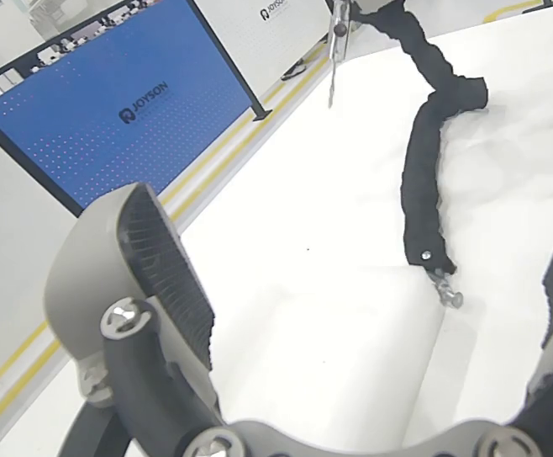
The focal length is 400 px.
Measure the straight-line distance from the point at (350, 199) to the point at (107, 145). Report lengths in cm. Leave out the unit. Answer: 249.3
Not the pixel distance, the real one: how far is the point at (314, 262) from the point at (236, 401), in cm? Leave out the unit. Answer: 12.8
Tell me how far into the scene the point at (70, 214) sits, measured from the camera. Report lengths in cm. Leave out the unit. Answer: 251.1
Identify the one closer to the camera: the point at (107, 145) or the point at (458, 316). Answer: point at (458, 316)
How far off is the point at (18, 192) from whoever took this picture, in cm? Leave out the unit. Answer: 233.5
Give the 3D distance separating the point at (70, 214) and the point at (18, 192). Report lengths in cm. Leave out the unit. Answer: 27.5
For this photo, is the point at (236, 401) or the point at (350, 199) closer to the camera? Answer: point at (236, 401)
